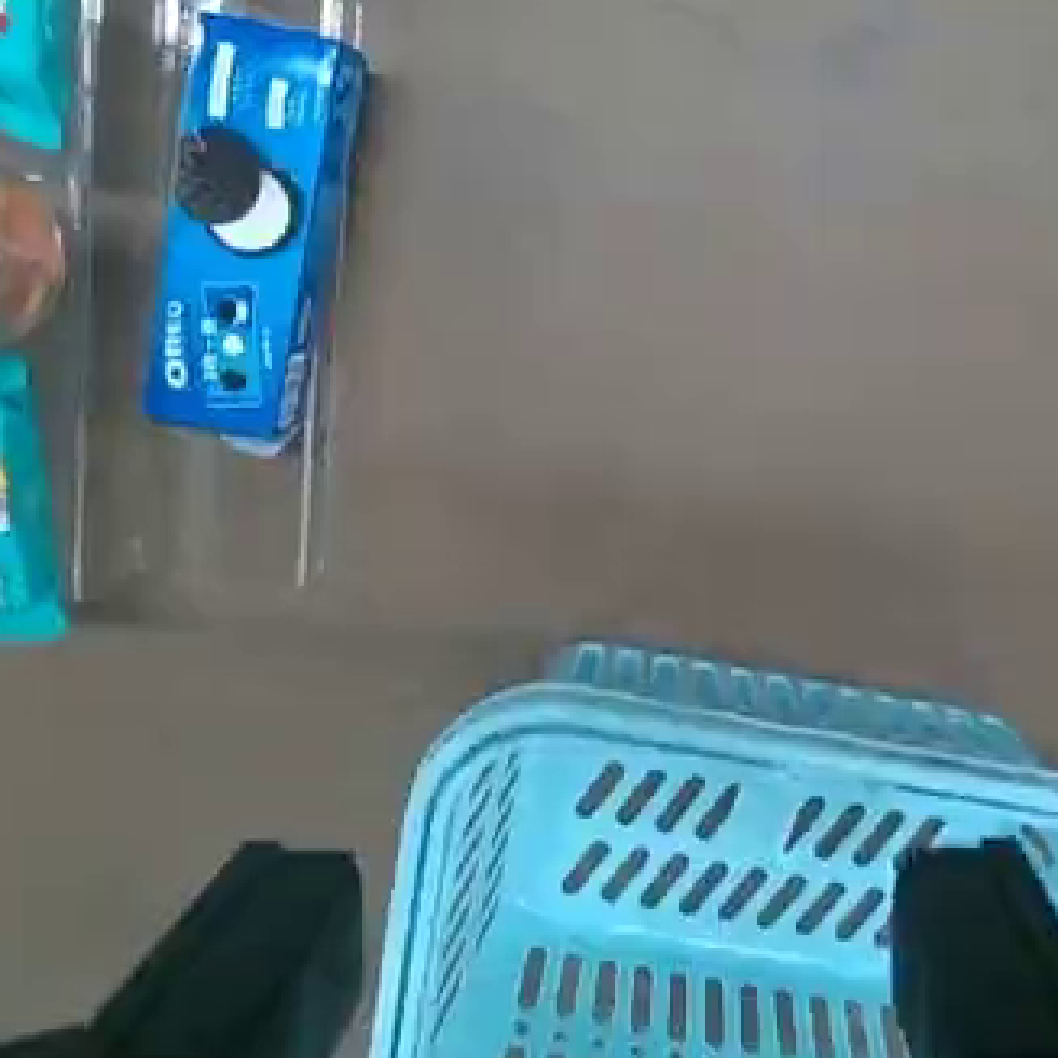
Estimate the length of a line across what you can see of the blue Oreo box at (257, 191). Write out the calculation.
Actual size ≈ 17.4 cm
Endpoints: (217, 432), (285, 27)
Size in the image = √((285 - 217)² + (432 - 27)²) = 411 px
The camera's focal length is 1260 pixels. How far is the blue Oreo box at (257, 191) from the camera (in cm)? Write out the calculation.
Distance from the camera = focal length × actual size / size in the image = 1260 × 17.4 / 411 = 53.3 cm
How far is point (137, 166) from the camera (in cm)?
60.7
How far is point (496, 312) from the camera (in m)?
0.62
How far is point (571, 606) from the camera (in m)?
0.65
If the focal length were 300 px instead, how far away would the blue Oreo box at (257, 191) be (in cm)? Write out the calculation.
Distance from the camera = focal length × actual size / size in the image = 300 × 17.4 / 411 = 12.7 cm
